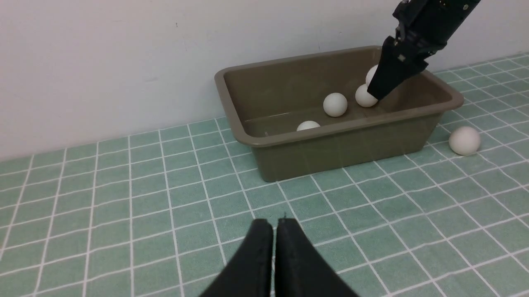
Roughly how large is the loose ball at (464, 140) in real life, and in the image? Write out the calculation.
Actual span ≈ 4.1 cm
Opposite edges: (464, 126), (464, 155)
Apparent span = 155 − 126 = 29 px
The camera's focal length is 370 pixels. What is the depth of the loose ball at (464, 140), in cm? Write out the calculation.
Depth = focal length × actual span ÷ apparent span = 370 × 4.1 ÷ 29 = 52.3 cm
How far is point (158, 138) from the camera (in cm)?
60.5
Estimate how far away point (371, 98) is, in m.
0.619
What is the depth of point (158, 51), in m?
0.558
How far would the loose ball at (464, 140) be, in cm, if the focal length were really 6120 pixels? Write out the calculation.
Depth = focal length × actual span ÷ apparent span = 6120 × 4.1 ÷ 29 = 865.2 cm
